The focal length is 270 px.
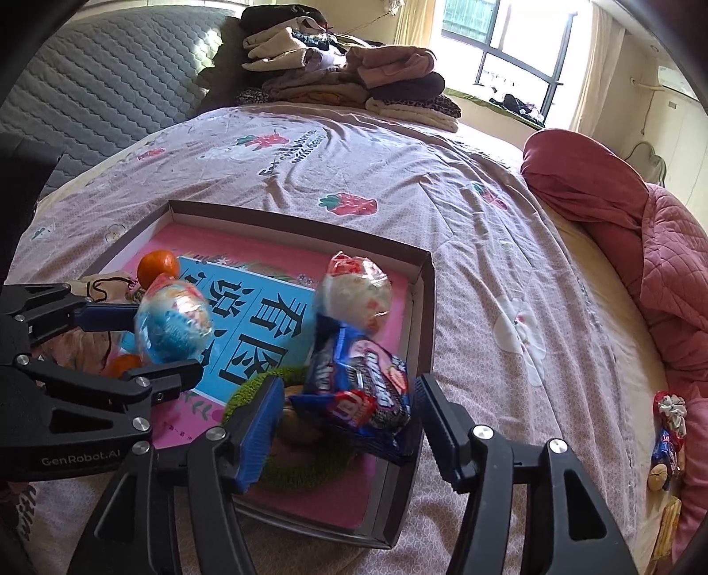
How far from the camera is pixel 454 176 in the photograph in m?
0.44

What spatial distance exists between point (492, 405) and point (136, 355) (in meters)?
0.24

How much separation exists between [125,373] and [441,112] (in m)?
1.21

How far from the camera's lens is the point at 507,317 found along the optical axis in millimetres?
223

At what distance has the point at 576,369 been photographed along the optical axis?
195 mm

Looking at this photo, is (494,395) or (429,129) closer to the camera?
(494,395)

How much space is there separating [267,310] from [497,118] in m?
2.82

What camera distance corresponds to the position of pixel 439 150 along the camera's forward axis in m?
0.55

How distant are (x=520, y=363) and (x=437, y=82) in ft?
3.59

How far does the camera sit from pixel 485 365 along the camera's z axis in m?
0.20

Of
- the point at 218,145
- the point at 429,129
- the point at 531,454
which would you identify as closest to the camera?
the point at 531,454

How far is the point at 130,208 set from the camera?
0.27m

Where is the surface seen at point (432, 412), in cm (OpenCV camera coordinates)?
(3.1, 3.9, 9.4)

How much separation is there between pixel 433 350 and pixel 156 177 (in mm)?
488

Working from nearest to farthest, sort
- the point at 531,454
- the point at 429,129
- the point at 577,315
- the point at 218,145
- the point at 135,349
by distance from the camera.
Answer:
the point at 531,454 < the point at 135,349 < the point at 577,315 < the point at 218,145 < the point at 429,129

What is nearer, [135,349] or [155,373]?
[155,373]

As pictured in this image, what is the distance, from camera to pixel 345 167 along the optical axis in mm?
396

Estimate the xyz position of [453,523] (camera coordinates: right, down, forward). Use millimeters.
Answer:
(59, 125, 114)

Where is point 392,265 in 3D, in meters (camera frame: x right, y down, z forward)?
(0.037, -0.040, 0.245)

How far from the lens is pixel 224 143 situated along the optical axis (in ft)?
1.42

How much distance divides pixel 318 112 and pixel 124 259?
689 mm

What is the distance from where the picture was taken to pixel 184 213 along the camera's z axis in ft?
0.84

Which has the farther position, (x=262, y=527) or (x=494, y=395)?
(x=494, y=395)
